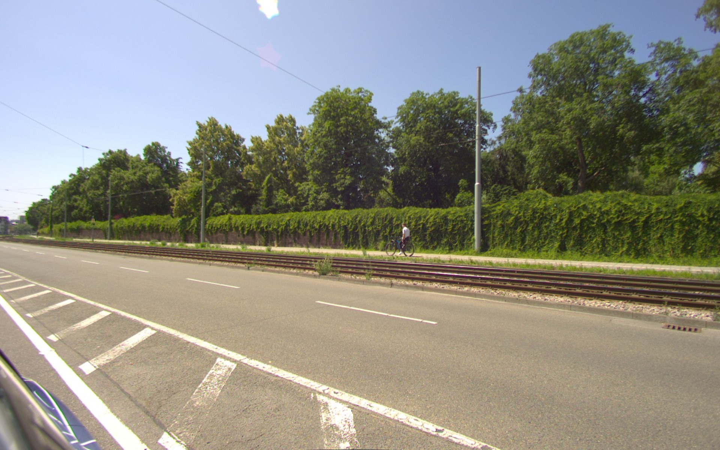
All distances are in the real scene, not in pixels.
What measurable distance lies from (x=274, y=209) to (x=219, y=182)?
10.8 meters

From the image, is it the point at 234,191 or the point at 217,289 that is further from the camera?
the point at 234,191

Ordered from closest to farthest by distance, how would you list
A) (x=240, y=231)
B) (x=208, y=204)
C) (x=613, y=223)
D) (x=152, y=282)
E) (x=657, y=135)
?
(x=152, y=282)
(x=613, y=223)
(x=657, y=135)
(x=240, y=231)
(x=208, y=204)

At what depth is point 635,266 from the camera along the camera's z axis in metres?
14.9

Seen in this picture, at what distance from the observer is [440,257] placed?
67.8 ft

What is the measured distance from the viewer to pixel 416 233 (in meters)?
20.3

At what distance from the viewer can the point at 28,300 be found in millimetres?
8215

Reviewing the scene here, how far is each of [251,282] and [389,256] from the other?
1188 cm

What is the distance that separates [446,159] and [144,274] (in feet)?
80.4

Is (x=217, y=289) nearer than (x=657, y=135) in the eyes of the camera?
Yes

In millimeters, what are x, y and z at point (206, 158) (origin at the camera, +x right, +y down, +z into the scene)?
(-20163, -8723, 51112)

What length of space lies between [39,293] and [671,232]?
2217 cm

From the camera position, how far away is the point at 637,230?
16.6m

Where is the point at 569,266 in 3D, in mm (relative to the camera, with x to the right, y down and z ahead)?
(8183, 1583, 14255)

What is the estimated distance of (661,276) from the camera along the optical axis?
12191 mm

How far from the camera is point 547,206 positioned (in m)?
19.1

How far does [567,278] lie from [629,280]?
6.84 feet

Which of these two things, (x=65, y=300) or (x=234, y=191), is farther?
(x=234, y=191)

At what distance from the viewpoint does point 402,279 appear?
1215 cm

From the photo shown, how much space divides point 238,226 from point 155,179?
3505 cm

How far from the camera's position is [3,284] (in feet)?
35.8

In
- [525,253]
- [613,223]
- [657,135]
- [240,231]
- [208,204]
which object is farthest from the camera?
[208,204]

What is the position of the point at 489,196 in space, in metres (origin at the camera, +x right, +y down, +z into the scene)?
(14.65, -2.86, 40.56)
